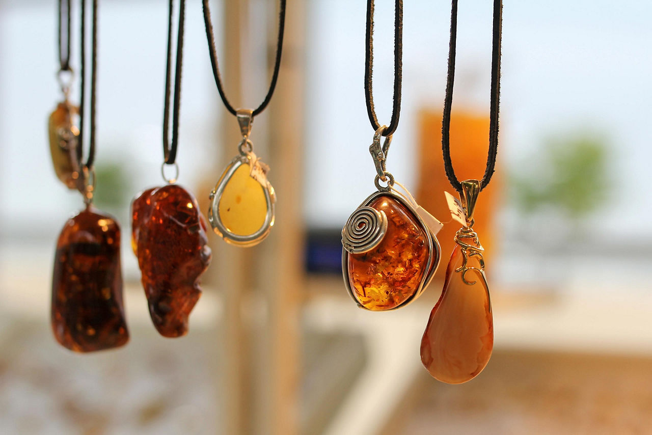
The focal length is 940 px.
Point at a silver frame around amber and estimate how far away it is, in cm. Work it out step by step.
Pixel: (432, 253)
Edges: (384, 310), (409, 205)
Size in pixels = sqrt((409 - 384)^2 + (310 - 205)^2) = 108 px
True size ≈ 3.2 cm
Distance from the camera = focal length * true size / size in pixels = 940 * 3.2 / 108 = 27.9 cm
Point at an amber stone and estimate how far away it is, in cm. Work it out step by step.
Pixel: (169, 253)
Edges: (165, 186), (174, 336)
Size in pixels = sqrt((174 - 165)^2 + (336 - 186)^2) = 150 px
True size ≈ 4.8 cm
Distance from the camera = focal length * true size / size in pixels = 940 * 4.8 / 150 = 30.1 cm
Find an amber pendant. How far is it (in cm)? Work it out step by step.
Pixel: (461, 311)
Edges: (454, 381), (473, 180)
Size in pixels = sqrt((473 - 454)^2 + (381 - 180)^2) = 202 px
True size ≈ 5.9 cm
Distance from the camera = focal length * true size / size in pixels = 940 * 5.9 / 202 = 27.5 cm
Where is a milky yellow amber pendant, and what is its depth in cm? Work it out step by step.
Pixel: (243, 199)
Edges: (239, 245), (249, 121)
Size in pixels = sqrt((249 - 239)^2 + (245 - 121)^2) = 124 px
True size ≈ 3.8 cm
Distance from the camera = focal length * true size / size in pixels = 940 * 3.8 / 124 = 28.8 cm
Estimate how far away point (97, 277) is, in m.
0.325
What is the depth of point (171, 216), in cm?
29.9
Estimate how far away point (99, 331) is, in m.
0.324
